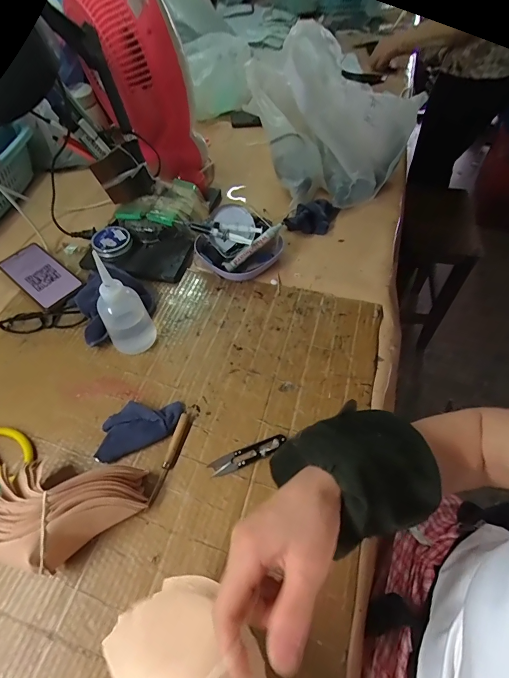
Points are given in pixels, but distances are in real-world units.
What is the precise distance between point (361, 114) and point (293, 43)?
0.181 metres

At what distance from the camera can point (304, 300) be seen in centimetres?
61.4

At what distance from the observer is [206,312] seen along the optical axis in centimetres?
59.9

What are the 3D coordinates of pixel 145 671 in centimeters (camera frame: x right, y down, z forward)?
(-7.9, 24.2, 26.8)

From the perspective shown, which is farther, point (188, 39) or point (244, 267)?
point (188, 39)

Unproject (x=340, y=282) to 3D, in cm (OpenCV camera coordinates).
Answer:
(15.1, -9.9, 64.7)

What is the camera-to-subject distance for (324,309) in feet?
1.968

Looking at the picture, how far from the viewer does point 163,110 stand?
737mm

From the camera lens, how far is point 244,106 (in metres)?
0.954

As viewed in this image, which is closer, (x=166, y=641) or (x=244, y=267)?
(x=166, y=641)

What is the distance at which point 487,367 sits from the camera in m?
1.497

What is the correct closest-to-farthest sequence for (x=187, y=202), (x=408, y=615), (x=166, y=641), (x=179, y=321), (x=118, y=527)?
(x=166, y=641) → (x=408, y=615) → (x=118, y=527) → (x=179, y=321) → (x=187, y=202)

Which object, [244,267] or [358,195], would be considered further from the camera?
[358,195]

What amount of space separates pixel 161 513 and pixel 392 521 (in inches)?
10.63

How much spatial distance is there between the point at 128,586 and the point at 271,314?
39.9cm

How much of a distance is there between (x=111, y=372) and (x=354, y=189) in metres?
0.590

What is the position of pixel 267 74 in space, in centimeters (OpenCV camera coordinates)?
(2.8, -55.2, 76.6)

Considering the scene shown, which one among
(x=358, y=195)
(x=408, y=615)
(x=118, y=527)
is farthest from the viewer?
(x=358, y=195)

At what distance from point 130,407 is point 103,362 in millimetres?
99

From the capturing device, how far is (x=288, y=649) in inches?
8.59

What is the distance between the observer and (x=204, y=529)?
0.421 meters

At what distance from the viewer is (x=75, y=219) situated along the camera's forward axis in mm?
749

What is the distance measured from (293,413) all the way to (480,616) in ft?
0.946
